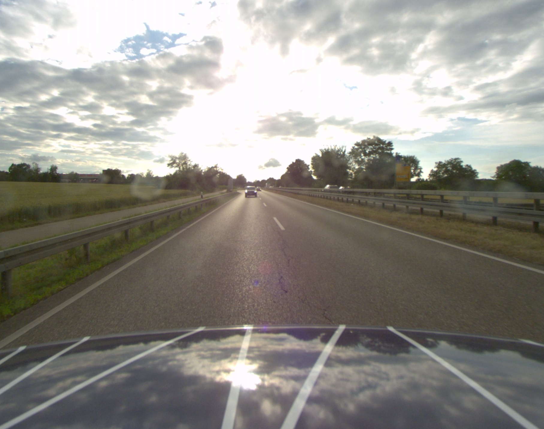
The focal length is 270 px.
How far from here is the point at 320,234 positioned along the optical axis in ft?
30.4

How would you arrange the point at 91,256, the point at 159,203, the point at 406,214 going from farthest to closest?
1. the point at 159,203
2. the point at 406,214
3. the point at 91,256

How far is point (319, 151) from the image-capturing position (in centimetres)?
6711

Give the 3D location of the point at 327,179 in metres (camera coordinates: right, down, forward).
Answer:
(15.00, -9.92, 76.34)

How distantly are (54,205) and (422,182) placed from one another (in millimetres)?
88153

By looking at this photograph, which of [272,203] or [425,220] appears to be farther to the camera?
[272,203]

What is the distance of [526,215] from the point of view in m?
8.46

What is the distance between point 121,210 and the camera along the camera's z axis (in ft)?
74.2

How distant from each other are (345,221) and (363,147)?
39497 millimetres

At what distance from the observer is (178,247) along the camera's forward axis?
7.67 meters

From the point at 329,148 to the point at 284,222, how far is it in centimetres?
5990

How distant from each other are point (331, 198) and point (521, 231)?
20.4 meters

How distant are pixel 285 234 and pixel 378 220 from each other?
15.8 ft

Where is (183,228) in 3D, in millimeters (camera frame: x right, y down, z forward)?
(-3680, 570, 11100)

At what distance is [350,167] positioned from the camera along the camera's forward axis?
6948 cm

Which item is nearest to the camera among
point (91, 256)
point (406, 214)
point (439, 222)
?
point (91, 256)

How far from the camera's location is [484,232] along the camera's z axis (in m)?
8.88

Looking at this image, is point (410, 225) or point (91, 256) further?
point (410, 225)

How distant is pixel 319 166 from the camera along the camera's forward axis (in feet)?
223

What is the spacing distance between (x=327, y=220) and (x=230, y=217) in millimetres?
5051

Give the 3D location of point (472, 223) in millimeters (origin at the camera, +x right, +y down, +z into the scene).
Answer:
(7612, 309, 11163)

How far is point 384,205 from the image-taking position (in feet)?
59.0

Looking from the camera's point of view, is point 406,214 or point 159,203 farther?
point 159,203
